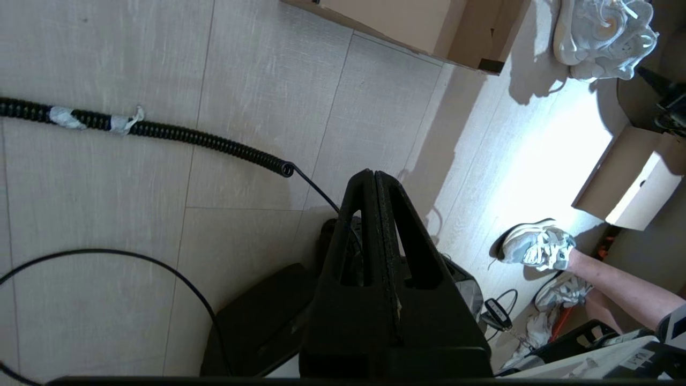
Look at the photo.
Input: The pale shoe at (536, 247) vs point (311, 33): how much deeper into the scene is the first?
A: 23 cm B: 101 cm C: 48 cm
Output: C
Input: Nearer to camera: point (532, 80), or the smaller plain carton at (627, 183)?
A: the smaller plain carton at (627, 183) B: point (532, 80)
Output: B
Input: Find the distance between point (555, 185) and the camera.
A: 26 cm B: 51 cm C: 207 cm D: 103 cm
Output: D
Input: Give me the depth of point (268, 84).
A: 32 cm B: 52 cm C: 86 cm
Output: B
Input: Point (544, 119) or point (543, 255): which one is nearer the camera?
A: point (543, 255) B: point (544, 119)
Output: B
Input: What's the distance to point (113, 219) from the camera position?
A: 51 cm B: 535 cm C: 111 cm D: 244 cm
Output: A
